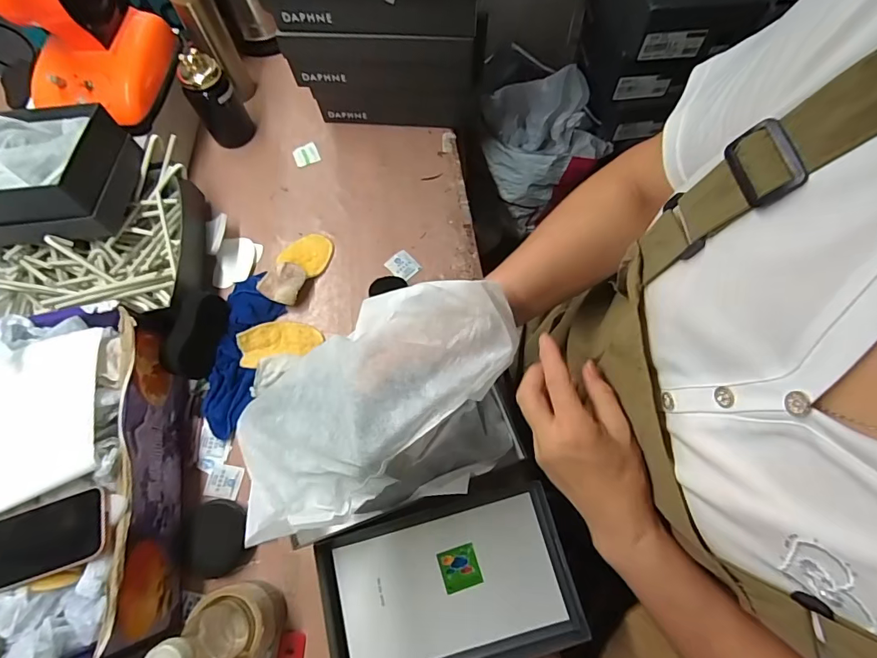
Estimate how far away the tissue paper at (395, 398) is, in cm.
39.3
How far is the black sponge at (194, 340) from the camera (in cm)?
64.2
